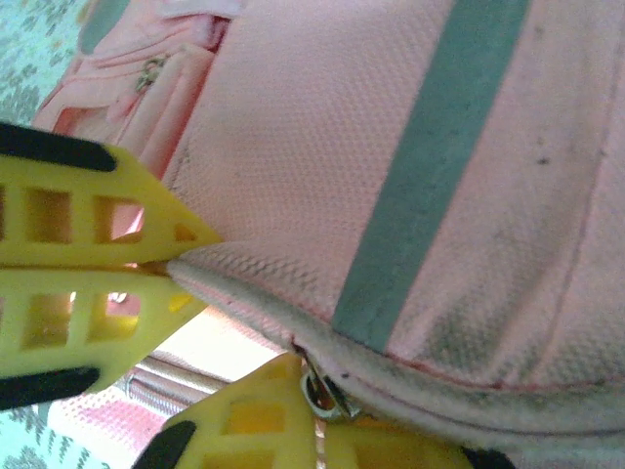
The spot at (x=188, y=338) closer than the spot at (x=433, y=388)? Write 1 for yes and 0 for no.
0
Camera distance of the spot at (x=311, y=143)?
9.9 cm or so.
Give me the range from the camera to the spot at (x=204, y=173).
It's about 11.7 cm away.
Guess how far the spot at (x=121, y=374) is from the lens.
About 8.2 cm from the camera.
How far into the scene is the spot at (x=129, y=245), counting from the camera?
8.2 cm from the camera.
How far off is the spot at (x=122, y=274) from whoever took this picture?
The spot at (x=122, y=274) sits about 8.0 cm away.
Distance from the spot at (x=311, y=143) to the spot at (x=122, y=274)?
Just about 5.4 cm.
